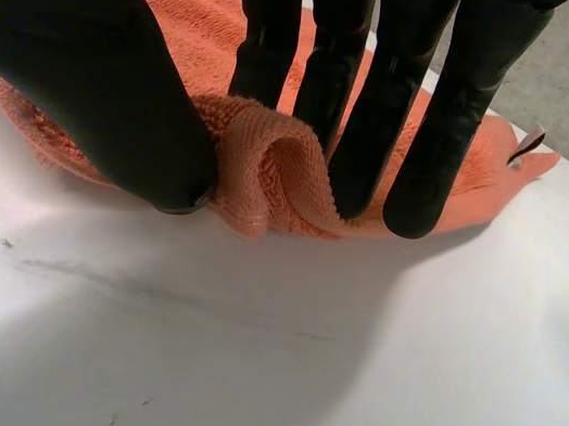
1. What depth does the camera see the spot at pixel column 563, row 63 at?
~45.7 cm.
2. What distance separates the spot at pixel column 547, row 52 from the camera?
~46.1 cm.
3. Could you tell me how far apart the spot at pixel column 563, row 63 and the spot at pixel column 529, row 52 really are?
~3.5 cm.
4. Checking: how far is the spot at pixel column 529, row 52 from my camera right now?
~47.0 cm.
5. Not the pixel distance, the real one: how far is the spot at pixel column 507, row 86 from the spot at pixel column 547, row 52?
~4.9 cm.
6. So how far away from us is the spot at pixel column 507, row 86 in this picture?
~49.1 cm.
